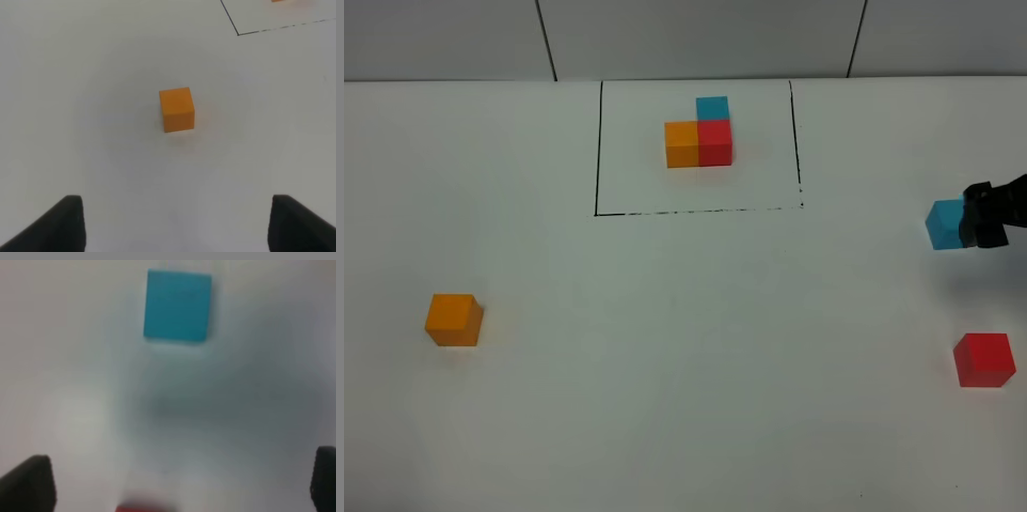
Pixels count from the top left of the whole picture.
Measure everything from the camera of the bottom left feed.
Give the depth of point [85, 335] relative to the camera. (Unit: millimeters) 229 millimeters
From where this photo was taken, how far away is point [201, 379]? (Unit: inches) 9.1 inches
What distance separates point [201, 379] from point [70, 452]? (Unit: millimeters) 110 millimeters
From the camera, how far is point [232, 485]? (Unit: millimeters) 233 millimeters
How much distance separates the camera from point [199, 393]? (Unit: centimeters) 23.0 centimeters
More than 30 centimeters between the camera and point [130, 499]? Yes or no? no
